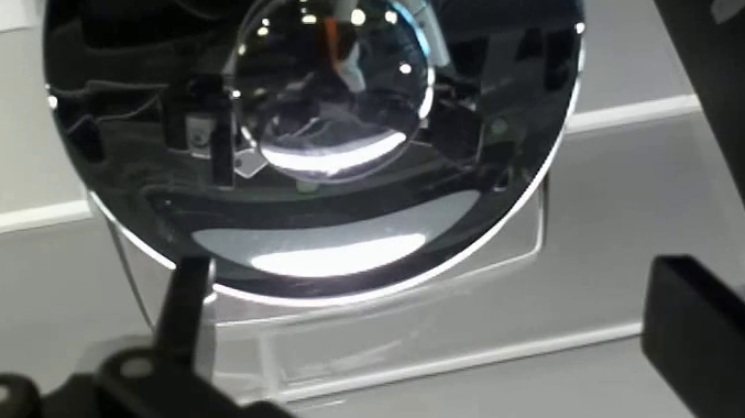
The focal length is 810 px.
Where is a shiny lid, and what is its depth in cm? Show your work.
Pixel: (315, 12)
Edges: (44, 41), (580, 41)
Size in pixels = 580 - 44 = 536 px
Real size ≈ 12.1 cm
Depth = focal length × real size / size in pixels = 810 × 12.1 / 536 = 18.3 cm
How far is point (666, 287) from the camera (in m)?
0.15
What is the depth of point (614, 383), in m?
0.37
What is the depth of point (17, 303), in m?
0.37
